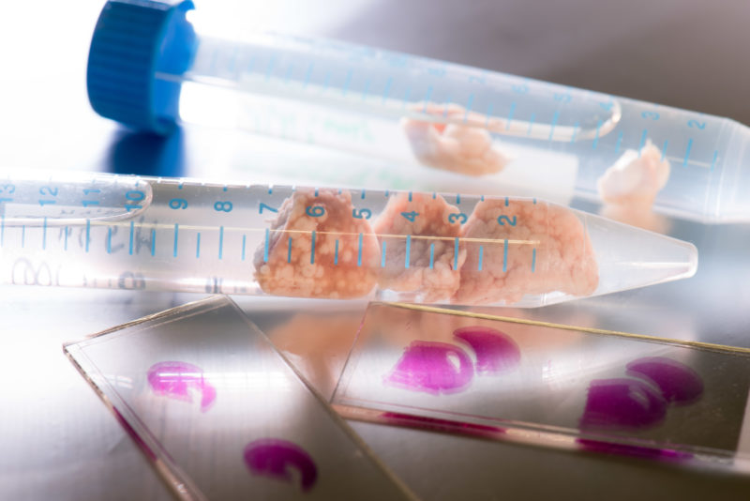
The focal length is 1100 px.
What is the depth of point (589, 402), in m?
0.140
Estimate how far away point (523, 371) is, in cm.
14.5
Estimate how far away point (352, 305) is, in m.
0.160
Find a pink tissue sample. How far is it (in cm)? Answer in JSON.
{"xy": [519, 253], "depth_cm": 15.3}
